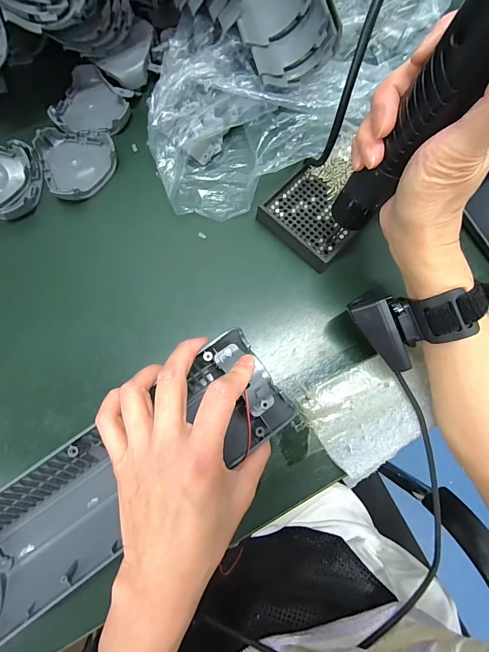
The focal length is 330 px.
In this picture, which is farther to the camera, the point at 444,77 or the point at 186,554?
the point at 186,554

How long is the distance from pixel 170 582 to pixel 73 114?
43.9cm

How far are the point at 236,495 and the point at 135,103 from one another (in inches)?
16.16

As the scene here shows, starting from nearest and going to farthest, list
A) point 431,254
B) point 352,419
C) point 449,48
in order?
point 449,48
point 431,254
point 352,419

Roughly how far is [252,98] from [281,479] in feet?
1.235

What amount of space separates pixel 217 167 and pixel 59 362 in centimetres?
25.7

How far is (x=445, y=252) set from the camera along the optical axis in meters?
0.228

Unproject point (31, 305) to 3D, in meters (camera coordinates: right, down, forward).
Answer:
(-0.213, -0.021, 0.335)

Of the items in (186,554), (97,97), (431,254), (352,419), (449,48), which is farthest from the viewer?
(97,97)

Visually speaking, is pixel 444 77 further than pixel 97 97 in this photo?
No

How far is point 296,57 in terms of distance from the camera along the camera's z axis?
340 mm

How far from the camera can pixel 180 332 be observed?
1.047 feet

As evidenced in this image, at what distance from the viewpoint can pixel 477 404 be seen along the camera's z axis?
25.8 cm

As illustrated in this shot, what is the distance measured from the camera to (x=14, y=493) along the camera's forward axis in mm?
249

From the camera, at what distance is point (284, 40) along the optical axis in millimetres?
340

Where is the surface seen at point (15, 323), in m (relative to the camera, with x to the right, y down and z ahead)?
(-0.226, -0.003, 0.331)

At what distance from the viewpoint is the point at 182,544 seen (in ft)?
0.647

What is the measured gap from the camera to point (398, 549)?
405 millimetres

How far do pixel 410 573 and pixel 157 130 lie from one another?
0.550 metres

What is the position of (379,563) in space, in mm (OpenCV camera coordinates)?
(148, 261, 367)

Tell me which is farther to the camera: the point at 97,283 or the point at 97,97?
the point at 97,97

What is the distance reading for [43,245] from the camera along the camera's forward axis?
0.340m

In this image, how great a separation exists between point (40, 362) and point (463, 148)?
36.5 centimetres
